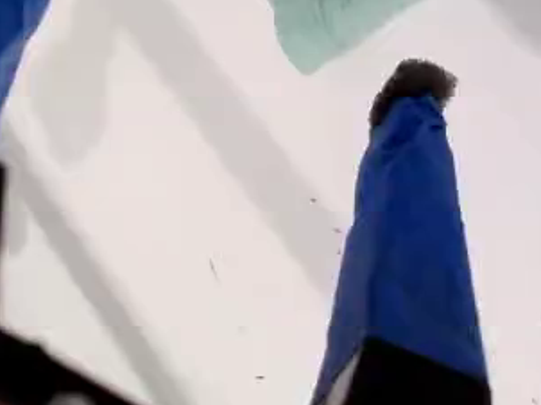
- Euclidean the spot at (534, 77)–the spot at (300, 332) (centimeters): 16
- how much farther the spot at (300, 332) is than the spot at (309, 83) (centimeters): 6
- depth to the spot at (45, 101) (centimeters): 43
